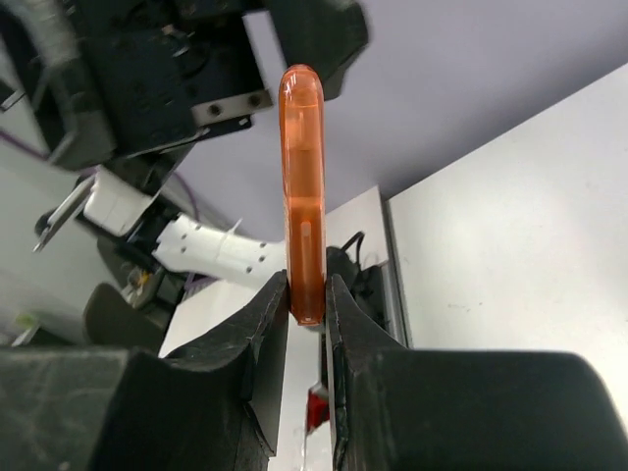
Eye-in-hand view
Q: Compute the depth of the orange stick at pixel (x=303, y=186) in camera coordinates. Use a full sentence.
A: Seen from the camera, the orange stick at pixel (x=303, y=186) lies at a depth of 12.0 centimetres.
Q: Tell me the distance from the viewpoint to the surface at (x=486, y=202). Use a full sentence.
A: From the viewpoint of this photo, the surface at (x=486, y=202) is 52.0 centimetres away.
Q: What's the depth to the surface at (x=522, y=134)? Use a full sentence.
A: From the viewpoint of this photo, the surface at (x=522, y=134) is 55.7 centimetres away.
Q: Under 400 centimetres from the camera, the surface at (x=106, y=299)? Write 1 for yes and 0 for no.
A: 1
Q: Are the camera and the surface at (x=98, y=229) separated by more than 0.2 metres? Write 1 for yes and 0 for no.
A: 1
